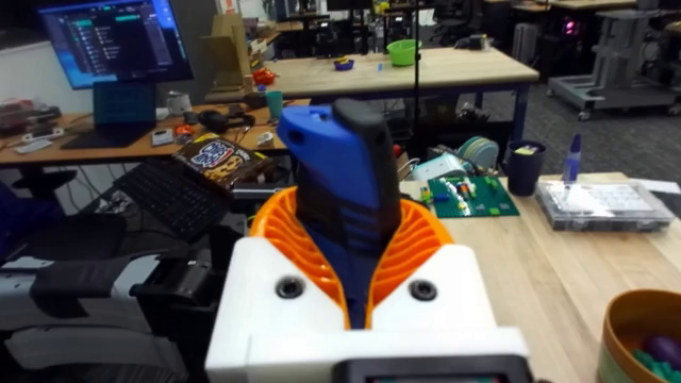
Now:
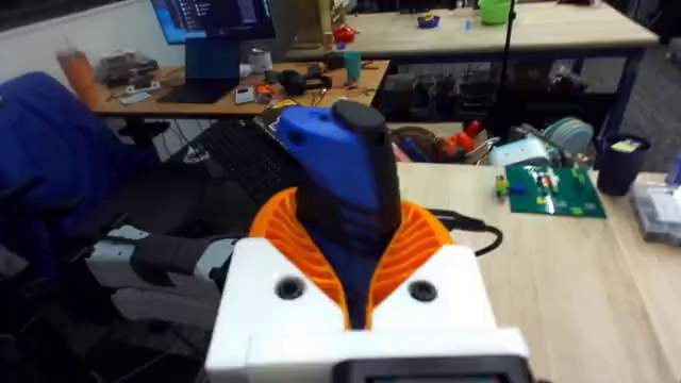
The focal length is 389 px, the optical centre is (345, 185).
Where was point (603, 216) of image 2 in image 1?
[517, 213]
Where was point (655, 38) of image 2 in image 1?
[537, 74]
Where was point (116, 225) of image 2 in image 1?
[12, 257]
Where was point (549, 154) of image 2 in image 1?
[464, 167]
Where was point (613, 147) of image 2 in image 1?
[516, 152]
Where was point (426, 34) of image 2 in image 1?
[342, 75]
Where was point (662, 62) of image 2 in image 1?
[545, 97]
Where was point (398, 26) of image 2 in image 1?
[316, 69]
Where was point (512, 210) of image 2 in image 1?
[438, 215]
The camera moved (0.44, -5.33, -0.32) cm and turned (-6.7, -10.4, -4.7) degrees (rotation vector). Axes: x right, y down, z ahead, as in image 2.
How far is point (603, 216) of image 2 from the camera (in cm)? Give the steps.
In image 1: (517, 213)
Lens distortion: small
With the camera's turn undone = (517, 213) rotated by (6.7, 10.4, 4.7) degrees = (608, 186)
Shift in y = 186 − 216 = -30 px
Pixels from centre = 186 − 185 = 1 px
Depth = (focal length × move down − pixels from centre × move ahead) / shift = (389 × (-5.33) − 1 × (-0.32)) / (-30) = (-2073.37 − (-0.32)) / (-30) = -2073.05 / (-30) = 69.1 cm
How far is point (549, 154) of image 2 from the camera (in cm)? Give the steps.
In image 1: (464, 167)
Lens distortion: small
With the camera's turn undone = (464, 167) rotated by (6.7, 10.4, 4.7) degrees = (552, 132)
Shift in y = 132 − 154 = -22 px
Pixels from centre = 132 − 185 = -53 px
Depth = (focal length × move down − pixels from centre × move ahead) / shift = (389 × (-5.33) − (-53) × (-0.32)) / (-22) = (-2073.37 − 16.96) / (-22) = -2090.33 / (-22) = 95.0 cm
